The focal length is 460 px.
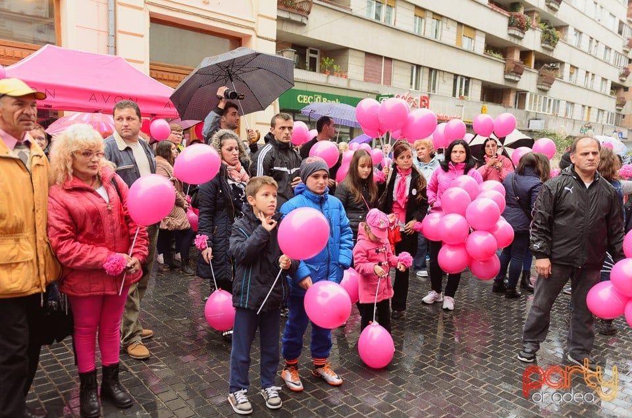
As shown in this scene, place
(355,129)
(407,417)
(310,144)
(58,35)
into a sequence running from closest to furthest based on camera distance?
(407,417) < (310,144) < (58,35) < (355,129)

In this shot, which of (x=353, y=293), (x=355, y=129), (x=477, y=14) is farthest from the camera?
(x=477, y=14)

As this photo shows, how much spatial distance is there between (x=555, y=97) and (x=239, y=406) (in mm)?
38682

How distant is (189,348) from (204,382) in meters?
0.68

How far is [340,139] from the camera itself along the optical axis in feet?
66.7

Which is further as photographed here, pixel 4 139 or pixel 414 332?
pixel 414 332

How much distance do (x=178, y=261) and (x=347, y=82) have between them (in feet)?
47.1

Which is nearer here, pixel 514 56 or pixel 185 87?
pixel 185 87

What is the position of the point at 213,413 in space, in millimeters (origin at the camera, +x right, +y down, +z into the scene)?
(-742, 1486, 3312)

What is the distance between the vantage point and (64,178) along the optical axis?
2953 millimetres

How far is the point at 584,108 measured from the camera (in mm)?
39781

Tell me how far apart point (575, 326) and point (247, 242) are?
333 centimetres

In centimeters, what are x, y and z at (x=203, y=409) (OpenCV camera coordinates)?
(-83, 148, 336)

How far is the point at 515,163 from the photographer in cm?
837

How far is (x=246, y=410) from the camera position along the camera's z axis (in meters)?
3.29

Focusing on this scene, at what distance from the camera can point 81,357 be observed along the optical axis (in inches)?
125

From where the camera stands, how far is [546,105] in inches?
1351

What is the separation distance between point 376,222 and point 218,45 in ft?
31.9

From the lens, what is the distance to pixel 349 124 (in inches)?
411

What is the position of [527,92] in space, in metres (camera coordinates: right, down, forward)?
(14.92, -8.19, 32.22)

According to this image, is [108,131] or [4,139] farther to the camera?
[108,131]

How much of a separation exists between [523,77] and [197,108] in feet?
103

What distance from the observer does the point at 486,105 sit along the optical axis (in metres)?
28.0
